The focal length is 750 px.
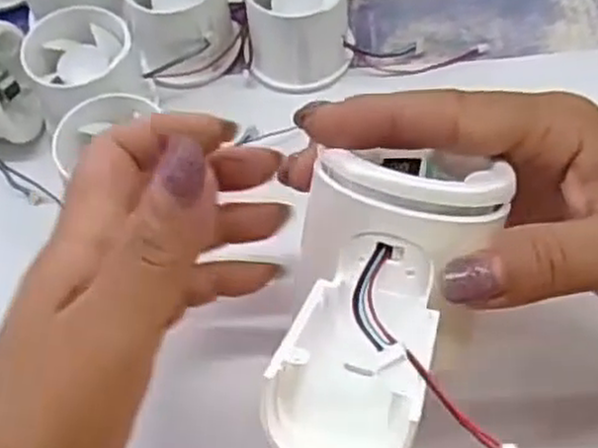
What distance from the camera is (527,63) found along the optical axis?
391mm

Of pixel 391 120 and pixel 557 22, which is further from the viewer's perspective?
pixel 557 22

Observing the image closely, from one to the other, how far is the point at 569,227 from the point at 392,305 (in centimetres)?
5.2

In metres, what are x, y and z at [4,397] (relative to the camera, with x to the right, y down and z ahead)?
(-0.080, 0.047, 0.205)

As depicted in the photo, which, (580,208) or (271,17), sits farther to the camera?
(271,17)

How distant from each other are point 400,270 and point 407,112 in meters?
0.044

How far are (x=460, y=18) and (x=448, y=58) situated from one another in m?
0.031

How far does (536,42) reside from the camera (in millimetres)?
398

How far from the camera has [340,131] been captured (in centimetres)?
20.9

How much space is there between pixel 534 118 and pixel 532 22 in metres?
0.210

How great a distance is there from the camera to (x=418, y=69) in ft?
1.306

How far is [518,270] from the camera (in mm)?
202

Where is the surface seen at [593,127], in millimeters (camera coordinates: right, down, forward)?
(89, -29, 225)

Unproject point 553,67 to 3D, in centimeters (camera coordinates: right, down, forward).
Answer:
(13.2, -8.1, 38.6)

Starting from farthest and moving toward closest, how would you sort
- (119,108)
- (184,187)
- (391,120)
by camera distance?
(119,108) → (391,120) → (184,187)

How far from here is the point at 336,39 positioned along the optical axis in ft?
1.252

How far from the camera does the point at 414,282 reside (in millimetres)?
207

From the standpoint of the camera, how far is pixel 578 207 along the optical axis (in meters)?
0.223

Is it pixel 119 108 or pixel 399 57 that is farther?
pixel 399 57

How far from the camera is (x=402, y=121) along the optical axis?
0.685 feet

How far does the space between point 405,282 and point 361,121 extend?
0.152 ft

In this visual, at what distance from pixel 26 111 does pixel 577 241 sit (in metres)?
0.287

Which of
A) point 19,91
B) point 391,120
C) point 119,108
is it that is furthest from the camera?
point 19,91
